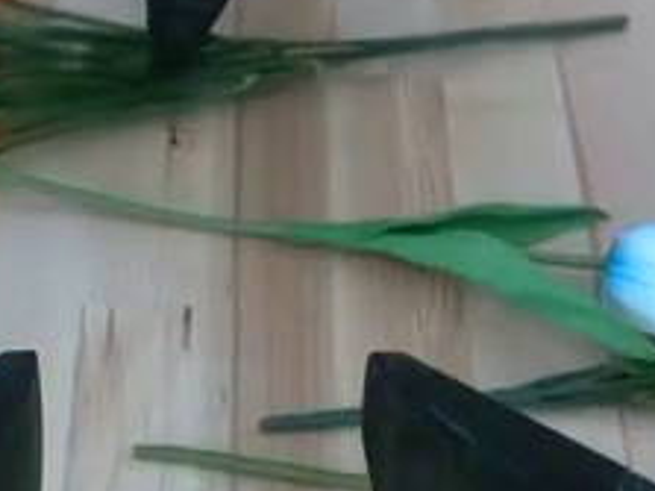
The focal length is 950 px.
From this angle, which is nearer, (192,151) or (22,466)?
(22,466)

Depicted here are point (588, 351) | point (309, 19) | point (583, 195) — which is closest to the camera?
point (588, 351)

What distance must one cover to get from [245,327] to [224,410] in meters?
0.030

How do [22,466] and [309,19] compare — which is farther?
[309,19]

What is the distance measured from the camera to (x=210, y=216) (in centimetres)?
34.4

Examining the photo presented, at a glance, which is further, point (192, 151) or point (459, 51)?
point (459, 51)

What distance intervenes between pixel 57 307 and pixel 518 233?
0.530 ft

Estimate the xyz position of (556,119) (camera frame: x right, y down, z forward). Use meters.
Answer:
(0.082, -0.047, 0.379)

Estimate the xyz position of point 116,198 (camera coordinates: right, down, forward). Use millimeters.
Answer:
(-78, -17, 344)

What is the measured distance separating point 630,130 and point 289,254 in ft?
0.441

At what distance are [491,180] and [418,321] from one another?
6.3 cm

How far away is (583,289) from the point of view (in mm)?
345

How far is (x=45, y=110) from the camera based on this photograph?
35.0 centimetres

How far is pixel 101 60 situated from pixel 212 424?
14.6 cm

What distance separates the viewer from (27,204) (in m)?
0.343

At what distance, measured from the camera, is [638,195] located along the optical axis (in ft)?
1.200

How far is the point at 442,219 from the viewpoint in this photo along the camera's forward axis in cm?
34.2

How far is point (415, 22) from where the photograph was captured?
396 mm

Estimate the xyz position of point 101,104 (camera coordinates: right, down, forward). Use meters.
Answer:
(-0.086, -0.054, 0.354)

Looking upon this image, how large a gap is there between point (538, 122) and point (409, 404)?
0.297 m

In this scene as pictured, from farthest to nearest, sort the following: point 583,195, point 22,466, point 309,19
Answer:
point 309,19, point 583,195, point 22,466

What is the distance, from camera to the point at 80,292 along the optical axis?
0.329 metres

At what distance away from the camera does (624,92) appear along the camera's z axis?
387mm
